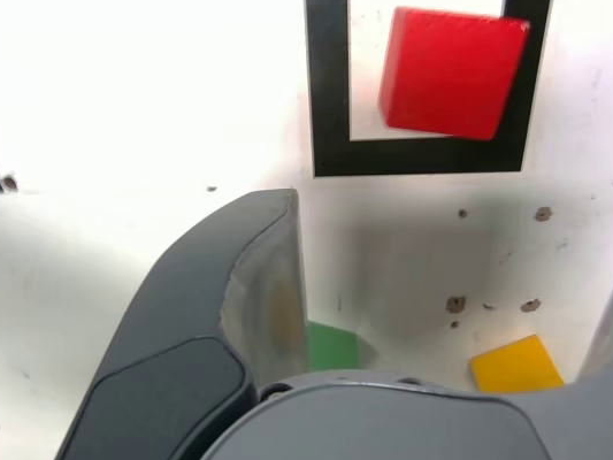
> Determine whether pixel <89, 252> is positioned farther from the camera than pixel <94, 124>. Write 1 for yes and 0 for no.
1
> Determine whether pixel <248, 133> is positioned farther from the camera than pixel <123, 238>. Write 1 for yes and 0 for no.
0
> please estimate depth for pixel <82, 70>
Roughly 205 mm
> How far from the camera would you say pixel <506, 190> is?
Roughly 218 mm
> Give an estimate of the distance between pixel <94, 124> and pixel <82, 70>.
Roughly 25 mm
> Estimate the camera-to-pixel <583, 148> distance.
Roughly 206 mm
